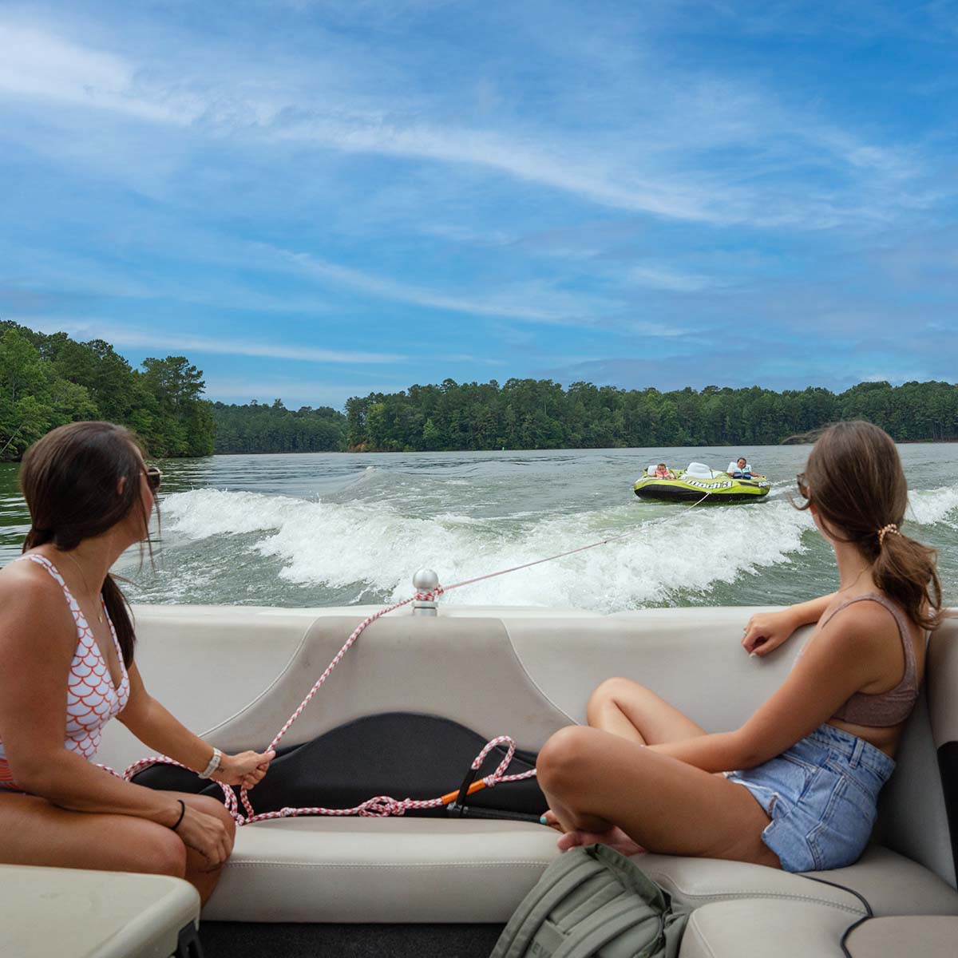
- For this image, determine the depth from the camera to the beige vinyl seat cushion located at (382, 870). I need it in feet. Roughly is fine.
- 10 ft
